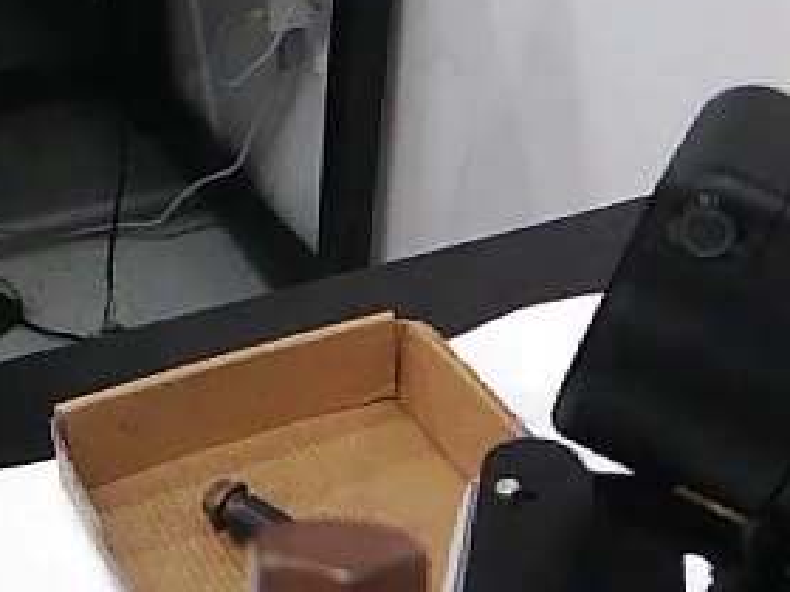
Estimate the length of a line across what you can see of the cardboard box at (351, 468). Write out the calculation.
Physical size: about 16.4 cm
Edges: (104, 555), (511, 413)
Size in the image = sqrt((511 - 104)^2 + (555 - 413)^2) = 431 px
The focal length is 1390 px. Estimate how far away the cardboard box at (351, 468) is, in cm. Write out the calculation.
Depth = focal length * physical size / size in the image = 1390 * 16.4 / 431 = 52.9 cm
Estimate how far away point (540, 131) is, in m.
1.286
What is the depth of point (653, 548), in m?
0.297
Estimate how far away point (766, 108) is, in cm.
26.2
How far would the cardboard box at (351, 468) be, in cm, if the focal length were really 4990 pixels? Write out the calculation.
Depth = focal length * physical size / size in the image = 4990 * 16.4 / 431 = 189.9 cm
